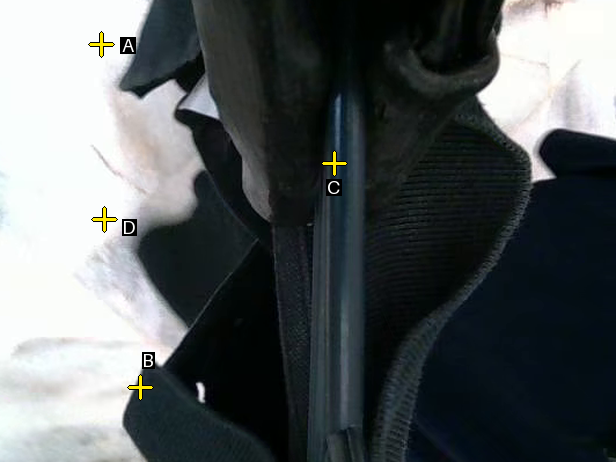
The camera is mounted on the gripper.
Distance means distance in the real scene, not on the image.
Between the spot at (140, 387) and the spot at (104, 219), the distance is 0.54 meters.
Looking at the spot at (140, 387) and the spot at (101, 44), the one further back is the spot at (101, 44).
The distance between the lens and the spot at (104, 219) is 0.63 meters.
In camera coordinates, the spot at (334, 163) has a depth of 0.07 meters.
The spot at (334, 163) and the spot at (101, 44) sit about 0.62 meters from each other.
